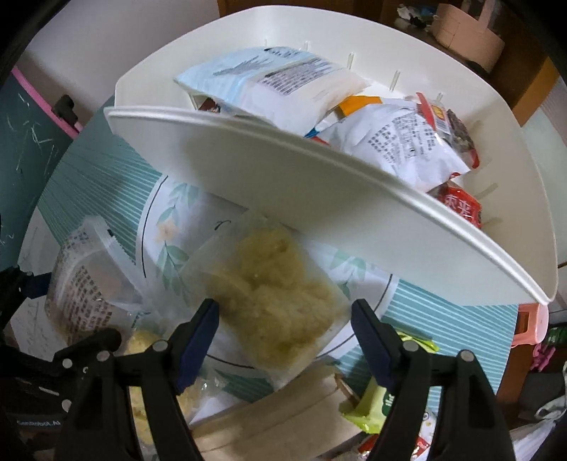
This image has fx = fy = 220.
the surface at [209, 136] camera depth (millimeters): 77
the white bin at [319, 199] camera depth (millimeters): 90
the surface at [402, 117] camera depth (millimeters): 101
the surface at [185, 338] camera depth (millimeters): 77
the surface at [148, 367] camera depth (millimeters): 57
